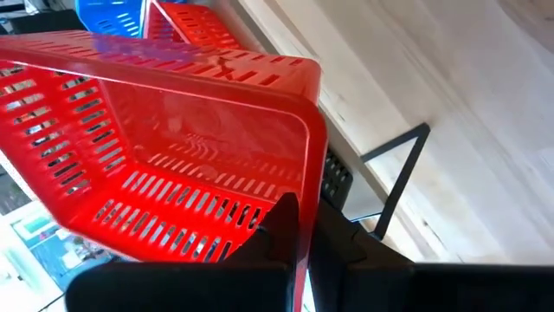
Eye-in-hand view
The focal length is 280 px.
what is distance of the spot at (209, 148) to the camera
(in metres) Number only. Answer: 0.168
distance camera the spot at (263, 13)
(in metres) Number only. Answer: 0.410
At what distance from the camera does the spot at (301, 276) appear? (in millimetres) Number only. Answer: 94
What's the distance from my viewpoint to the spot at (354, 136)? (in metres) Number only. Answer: 0.417
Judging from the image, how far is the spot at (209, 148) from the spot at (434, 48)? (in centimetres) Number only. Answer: 26.5
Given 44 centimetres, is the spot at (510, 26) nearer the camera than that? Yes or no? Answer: Yes
